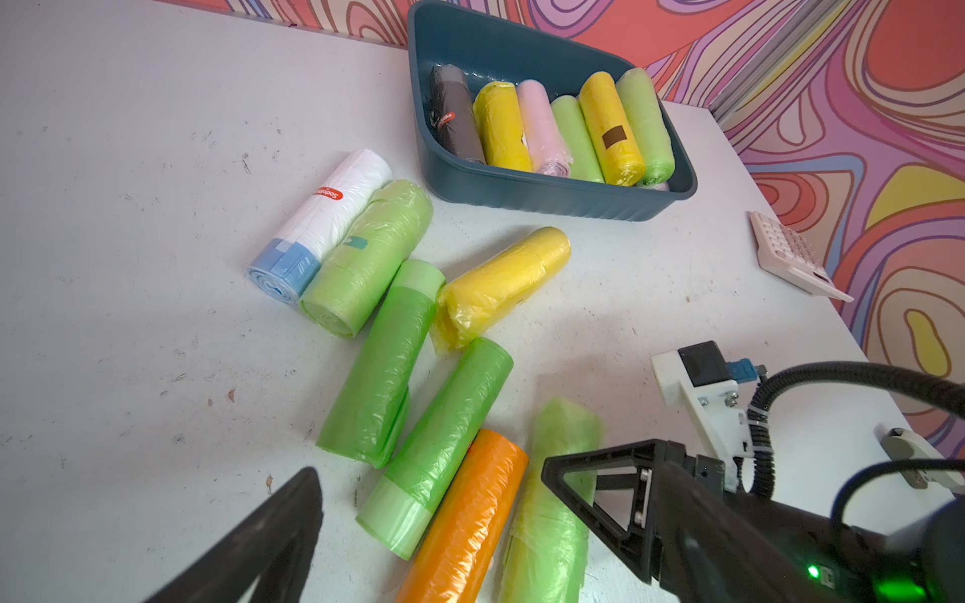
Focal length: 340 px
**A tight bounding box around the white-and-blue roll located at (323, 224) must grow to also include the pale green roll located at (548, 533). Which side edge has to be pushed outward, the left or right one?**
right

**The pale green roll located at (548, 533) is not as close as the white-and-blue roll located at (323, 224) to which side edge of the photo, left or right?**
left

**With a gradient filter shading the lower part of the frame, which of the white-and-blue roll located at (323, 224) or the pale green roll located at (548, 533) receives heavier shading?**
the pale green roll

